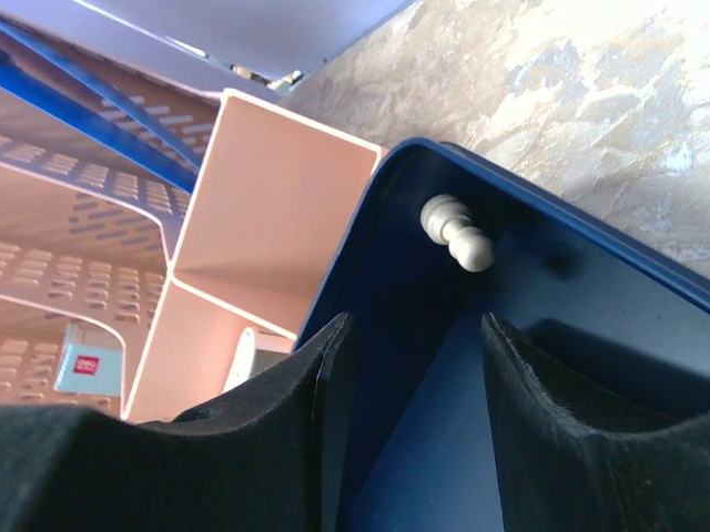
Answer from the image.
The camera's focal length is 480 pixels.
Compared with the jaws, the dark blue tray at column 678, row 344 is off to the right.
